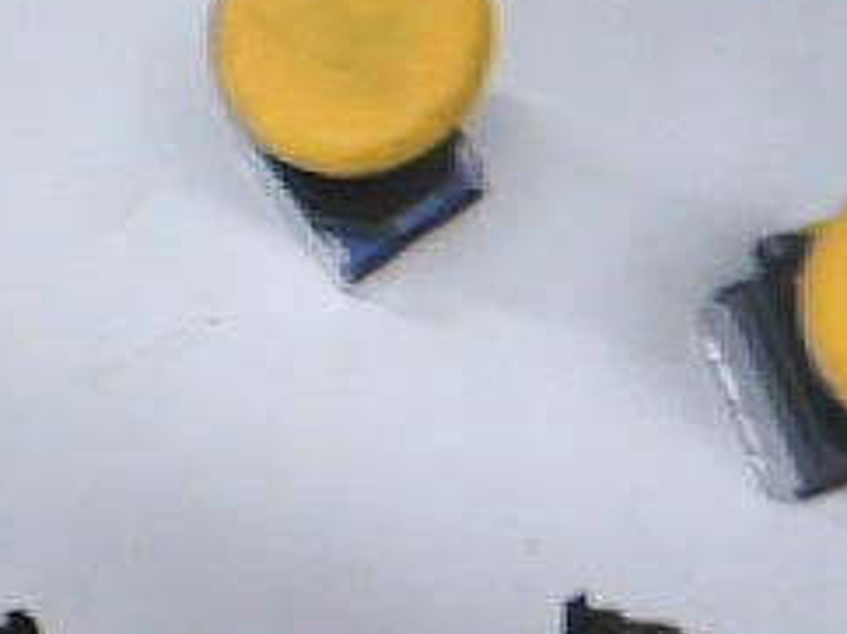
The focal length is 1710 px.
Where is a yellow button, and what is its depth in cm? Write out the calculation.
Position in the image: (351, 36)
Edges: (215, 38), (491, 38)
Size in the image = 491 - 215 = 276 px
Actual size ≈ 3.7 cm
Distance from the camera = focal length × actual size / size in the image = 1710 × 3.7 / 276 = 22.9 cm
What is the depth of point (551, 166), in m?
0.299
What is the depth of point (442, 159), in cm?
26.3
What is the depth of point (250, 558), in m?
0.290
